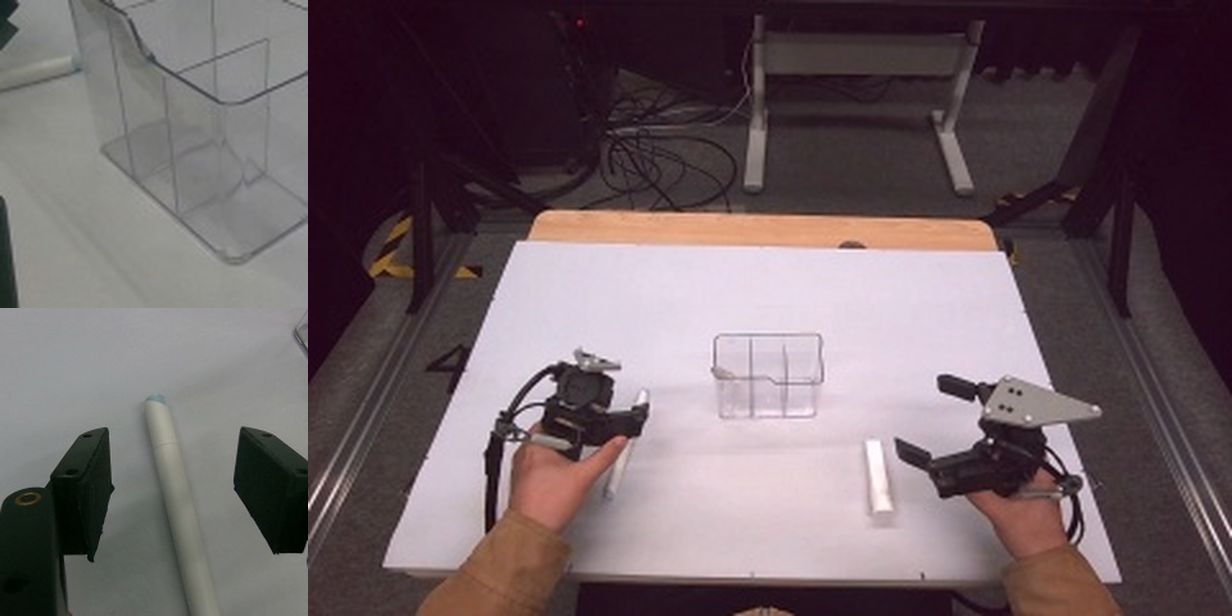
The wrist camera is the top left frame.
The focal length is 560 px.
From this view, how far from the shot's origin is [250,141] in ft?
0.71

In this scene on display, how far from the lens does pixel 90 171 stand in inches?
12.58

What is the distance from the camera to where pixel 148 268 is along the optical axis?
25.5 centimetres

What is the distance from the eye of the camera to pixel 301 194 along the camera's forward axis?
25.6 cm

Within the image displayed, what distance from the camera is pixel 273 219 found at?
252 mm

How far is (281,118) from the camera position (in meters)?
0.22

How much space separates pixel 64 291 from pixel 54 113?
154 mm

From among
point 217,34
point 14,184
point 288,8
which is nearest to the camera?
point 288,8

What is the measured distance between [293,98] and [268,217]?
61 mm

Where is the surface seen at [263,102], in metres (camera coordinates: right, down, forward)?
(0.042, -0.019, 0.208)

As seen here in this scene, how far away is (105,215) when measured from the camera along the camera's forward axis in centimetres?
28.8

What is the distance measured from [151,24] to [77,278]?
0.12 metres

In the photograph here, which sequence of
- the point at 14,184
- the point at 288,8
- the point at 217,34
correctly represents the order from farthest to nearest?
the point at 14,184 → the point at 217,34 → the point at 288,8

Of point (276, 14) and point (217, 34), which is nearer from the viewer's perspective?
point (276, 14)

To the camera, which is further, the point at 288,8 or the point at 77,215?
the point at 77,215

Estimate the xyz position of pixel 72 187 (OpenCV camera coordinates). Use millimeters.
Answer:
(-43, 18, 310)

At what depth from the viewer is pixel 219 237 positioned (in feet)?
0.81

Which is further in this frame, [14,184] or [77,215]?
[14,184]

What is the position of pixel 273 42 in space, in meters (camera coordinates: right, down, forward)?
(0.055, -0.051, 0.250)

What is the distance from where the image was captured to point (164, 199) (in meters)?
0.28

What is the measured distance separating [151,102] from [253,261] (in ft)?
0.28

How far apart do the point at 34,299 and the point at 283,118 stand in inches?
5.24

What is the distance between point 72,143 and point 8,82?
89 mm
